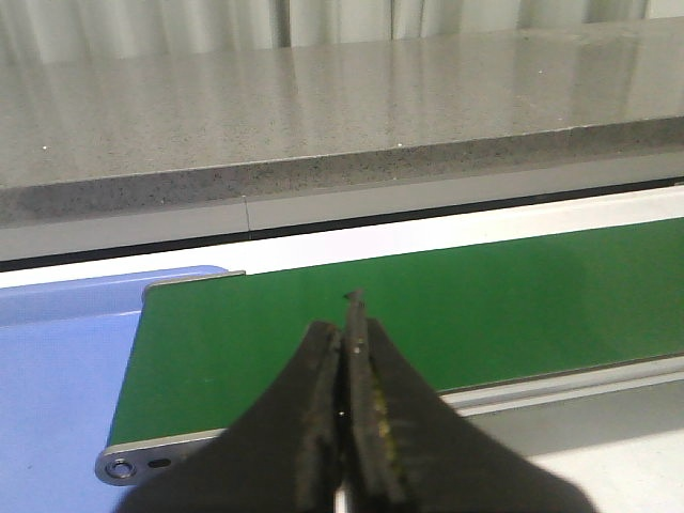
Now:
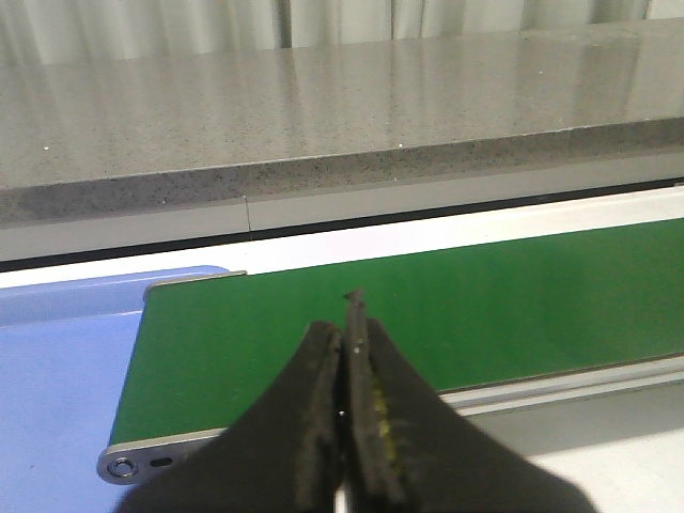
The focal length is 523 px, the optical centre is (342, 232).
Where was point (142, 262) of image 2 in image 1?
[140, 262]
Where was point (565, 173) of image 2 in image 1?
[565, 173]
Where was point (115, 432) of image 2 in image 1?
[114, 433]
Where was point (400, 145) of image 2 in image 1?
[399, 145]
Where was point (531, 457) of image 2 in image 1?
[532, 458]
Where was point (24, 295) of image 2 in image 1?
[22, 295]
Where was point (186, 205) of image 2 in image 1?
[185, 205]
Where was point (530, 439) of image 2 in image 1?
[530, 440]
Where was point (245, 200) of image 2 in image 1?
[244, 200]
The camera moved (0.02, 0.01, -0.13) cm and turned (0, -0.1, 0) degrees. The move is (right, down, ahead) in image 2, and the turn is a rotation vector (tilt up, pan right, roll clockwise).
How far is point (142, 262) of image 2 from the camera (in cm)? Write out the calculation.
Same point in image 1: (140, 262)
Lens distortion: small
Corrected for the turn = (140, 262) rotated by (0, 0.1, 0) degrees = (141, 262)
Shift in x = 141 - 142 = -1 px, too small to triangulate
Depth by eye ~ 56.6 cm
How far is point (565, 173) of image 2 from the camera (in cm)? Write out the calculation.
Same point in image 1: (565, 173)
Lens distortion: small
Corrected for the turn = (565, 173) rotated by (0, 0.1, 0) degrees = (566, 173)
Shift in x = 566 - 565 = 1 px, too small to triangulate
Depth by eye ~ 63.0 cm
